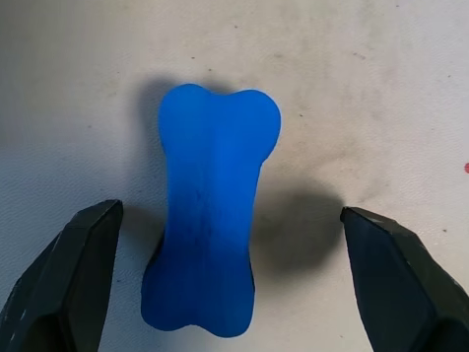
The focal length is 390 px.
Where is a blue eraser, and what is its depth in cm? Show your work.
Location: (218, 138)
Opposite edges: (199, 325), (222, 94)
Span in the image = sqrt((222 - 199)^2 + (325 - 94)^2) = 232 px
Physical span: about 6.9 cm
Distance = focal length * physical span / span in the image = 390 * 6.9 / 232 = 11.6 cm
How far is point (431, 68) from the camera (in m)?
0.12
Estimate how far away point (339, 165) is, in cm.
12.9
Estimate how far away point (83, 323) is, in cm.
8.3
